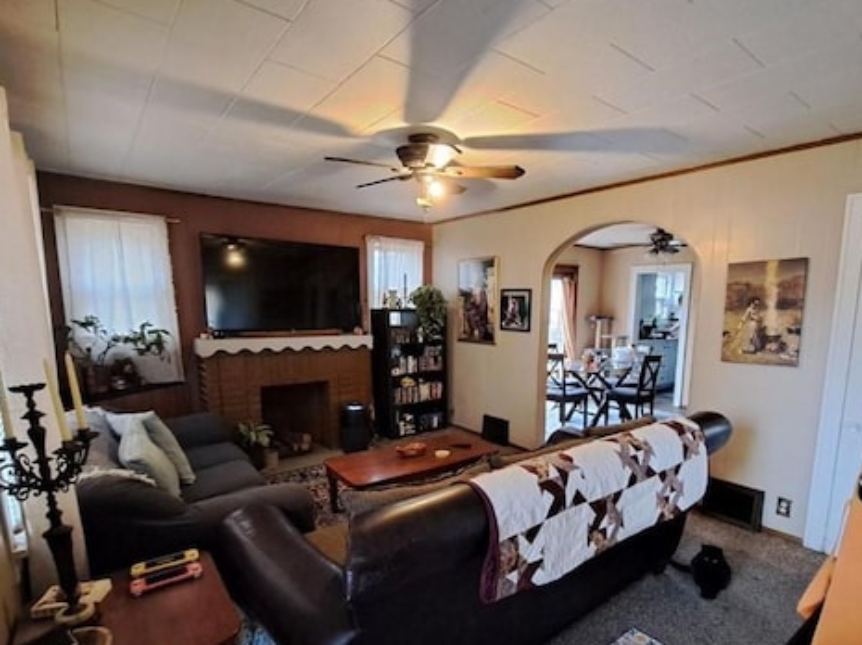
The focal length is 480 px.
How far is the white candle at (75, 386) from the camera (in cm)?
131.6
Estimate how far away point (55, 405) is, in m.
1.334
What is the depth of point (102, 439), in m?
2.482
